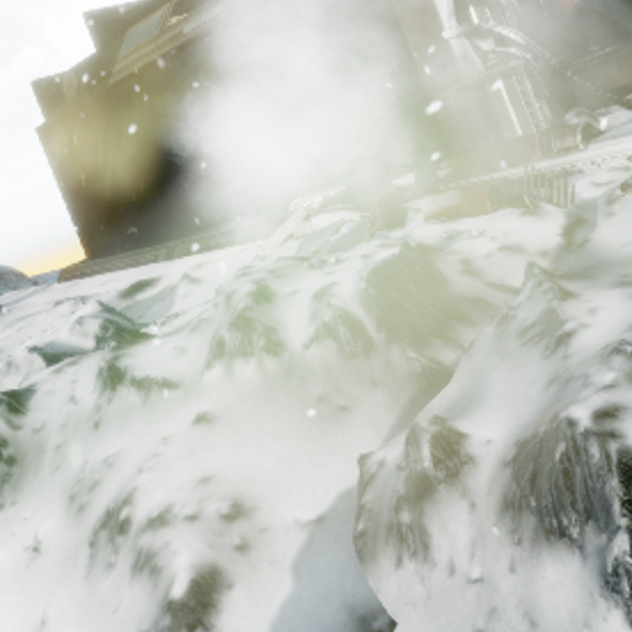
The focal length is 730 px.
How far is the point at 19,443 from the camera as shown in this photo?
5.89 metres

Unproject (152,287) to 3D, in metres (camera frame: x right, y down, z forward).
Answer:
(-2.12, -0.37, 9.37)

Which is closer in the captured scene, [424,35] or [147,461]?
[147,461]

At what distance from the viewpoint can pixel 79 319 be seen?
7.49 m

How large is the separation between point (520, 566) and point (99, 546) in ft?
8.14

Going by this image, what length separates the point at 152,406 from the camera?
5.46 metres

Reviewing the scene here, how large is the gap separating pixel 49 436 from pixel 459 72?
16.8 ft

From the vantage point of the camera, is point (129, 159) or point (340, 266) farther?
point (129, 159)

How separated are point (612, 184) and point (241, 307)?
3.18 metres

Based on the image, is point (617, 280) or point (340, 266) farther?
point (340, 266)

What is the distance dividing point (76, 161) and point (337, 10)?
6266 mm

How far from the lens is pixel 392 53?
826 centimetres

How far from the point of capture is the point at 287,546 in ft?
13.4

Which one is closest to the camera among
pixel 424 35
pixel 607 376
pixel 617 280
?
pixel 607 376

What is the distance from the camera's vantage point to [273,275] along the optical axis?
5724 mm

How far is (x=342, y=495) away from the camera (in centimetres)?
427

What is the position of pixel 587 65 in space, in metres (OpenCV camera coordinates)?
(4.79, -4.58, 13.68)

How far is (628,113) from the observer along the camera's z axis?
23.6ft

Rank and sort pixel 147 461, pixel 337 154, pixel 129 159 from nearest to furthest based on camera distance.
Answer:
pixel 147 461, pixel 337 154, pixel 129 159

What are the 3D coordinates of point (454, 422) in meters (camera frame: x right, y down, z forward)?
(0.62, 0.46, 3.90)

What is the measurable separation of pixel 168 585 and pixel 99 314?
4.07 meters

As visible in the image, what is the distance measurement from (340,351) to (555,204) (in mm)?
2336

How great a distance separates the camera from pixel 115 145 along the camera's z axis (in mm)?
11687
